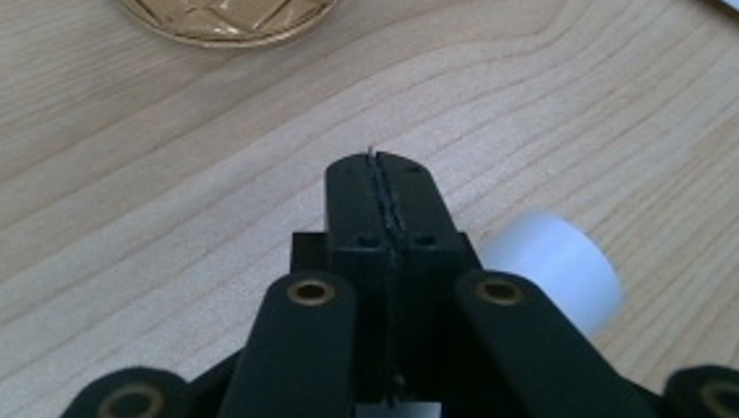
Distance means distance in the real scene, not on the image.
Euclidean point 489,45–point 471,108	2 cm
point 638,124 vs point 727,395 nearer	point 727,395
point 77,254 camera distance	11 cm
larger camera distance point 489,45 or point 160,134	point 489,45
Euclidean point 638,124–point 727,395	10 cm
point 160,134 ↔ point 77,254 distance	3 cm
